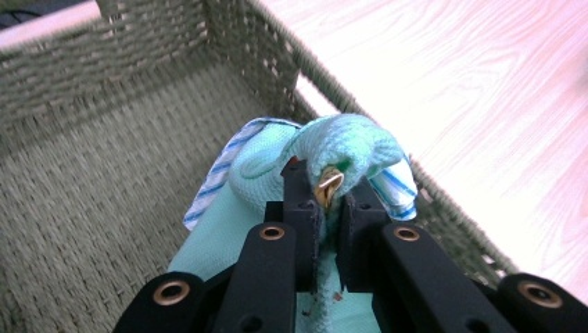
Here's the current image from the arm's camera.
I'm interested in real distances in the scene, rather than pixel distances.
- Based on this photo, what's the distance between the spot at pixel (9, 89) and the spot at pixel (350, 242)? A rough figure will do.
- 0.32m
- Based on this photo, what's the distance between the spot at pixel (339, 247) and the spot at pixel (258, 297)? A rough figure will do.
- 0.04m
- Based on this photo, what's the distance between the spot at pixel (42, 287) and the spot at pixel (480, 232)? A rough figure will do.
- 0.30m
